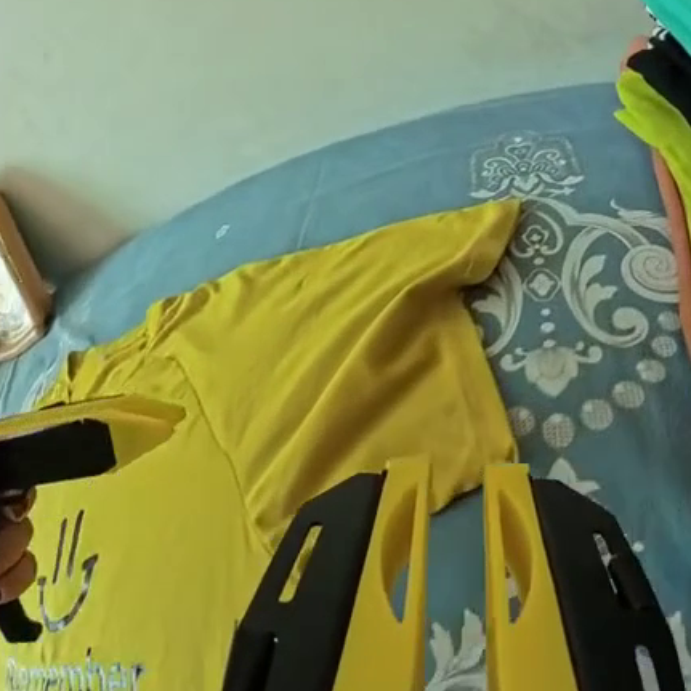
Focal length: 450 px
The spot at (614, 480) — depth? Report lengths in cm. 20.4 cm from the camera.
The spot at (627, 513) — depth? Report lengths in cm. 18.9 cm from the camera.
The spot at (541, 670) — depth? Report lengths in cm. 5.1 cm from the camera.
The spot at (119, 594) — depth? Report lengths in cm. 35.1 cm from the camera.
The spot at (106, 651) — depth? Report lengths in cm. 32.1 cm from the camera.
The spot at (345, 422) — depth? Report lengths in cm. 31.4 cm from the camera.
